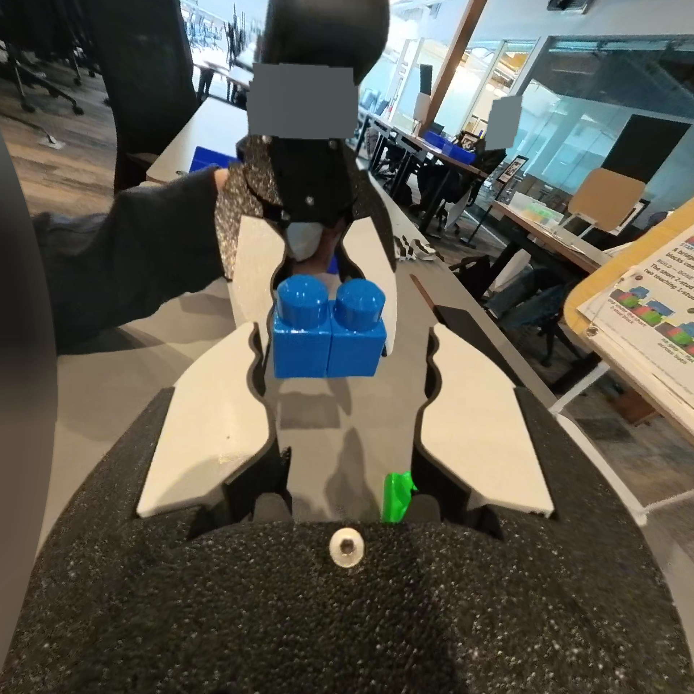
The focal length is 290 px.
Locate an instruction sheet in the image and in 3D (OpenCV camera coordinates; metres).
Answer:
(657, 318), at (0.344, -0.032, 0.324)

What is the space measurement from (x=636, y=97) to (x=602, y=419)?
155.48 inches

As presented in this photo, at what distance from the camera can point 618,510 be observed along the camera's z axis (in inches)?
2.27

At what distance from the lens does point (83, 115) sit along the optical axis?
2516mm

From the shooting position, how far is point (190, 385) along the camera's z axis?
8.8 cm

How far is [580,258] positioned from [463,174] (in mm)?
2129

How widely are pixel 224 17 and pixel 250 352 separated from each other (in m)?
5.28

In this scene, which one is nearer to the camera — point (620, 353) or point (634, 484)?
point (620, 353)

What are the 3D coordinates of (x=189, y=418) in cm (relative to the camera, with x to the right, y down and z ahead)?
(-4.2, 1.9, 7.7)

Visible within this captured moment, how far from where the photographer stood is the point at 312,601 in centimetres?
4.3

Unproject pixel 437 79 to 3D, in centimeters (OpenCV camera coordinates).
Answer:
(133.1, -395.0, 428.1)

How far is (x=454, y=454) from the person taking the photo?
6.8 centimetres

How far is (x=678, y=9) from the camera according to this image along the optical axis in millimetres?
2936

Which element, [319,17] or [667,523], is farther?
[667,523]

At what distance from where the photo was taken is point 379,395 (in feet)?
1.28

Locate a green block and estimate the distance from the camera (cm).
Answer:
(396, 495), 27.7 cm

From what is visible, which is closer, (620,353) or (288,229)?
(288,229)

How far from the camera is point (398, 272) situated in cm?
69.5

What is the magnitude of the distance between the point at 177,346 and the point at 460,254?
3.58 metres
